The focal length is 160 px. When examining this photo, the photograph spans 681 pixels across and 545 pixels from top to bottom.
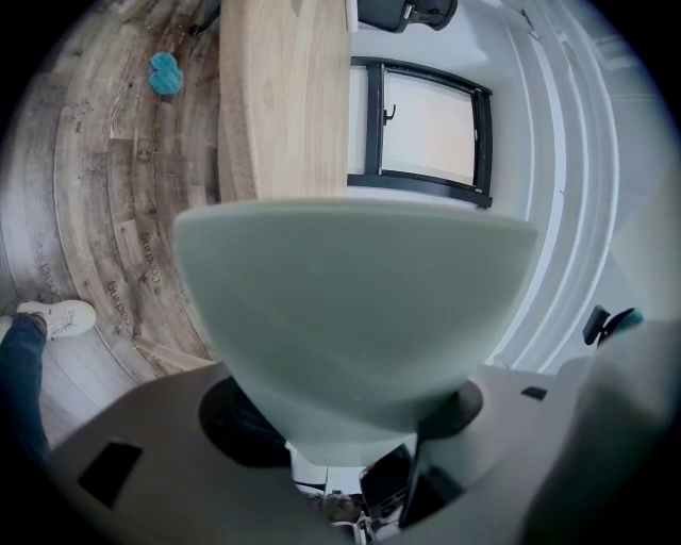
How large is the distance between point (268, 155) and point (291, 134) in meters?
0.041

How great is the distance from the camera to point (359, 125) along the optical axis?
81.5 centimetres

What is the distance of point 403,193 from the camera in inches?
39.36

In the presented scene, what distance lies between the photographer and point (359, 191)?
101.9 centimetres

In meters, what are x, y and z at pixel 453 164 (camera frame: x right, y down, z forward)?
(0.787, -0.762, 0.863)

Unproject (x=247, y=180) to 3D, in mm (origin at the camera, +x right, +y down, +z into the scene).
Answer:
(-46, -45, 65)

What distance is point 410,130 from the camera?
2.671 ft

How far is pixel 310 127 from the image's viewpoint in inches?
4.89

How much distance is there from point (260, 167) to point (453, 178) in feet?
4.374

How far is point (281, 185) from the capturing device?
0.305 feet

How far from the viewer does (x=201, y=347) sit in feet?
2.249

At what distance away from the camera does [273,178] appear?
3.22 inches

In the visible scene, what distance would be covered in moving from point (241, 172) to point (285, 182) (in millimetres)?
39

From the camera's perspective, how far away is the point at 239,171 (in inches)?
2.46

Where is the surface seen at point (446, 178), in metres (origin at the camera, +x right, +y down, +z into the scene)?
(0.734, -0.664, 0.912)

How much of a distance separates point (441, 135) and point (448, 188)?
396 mm

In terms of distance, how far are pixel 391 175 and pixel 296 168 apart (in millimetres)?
1018
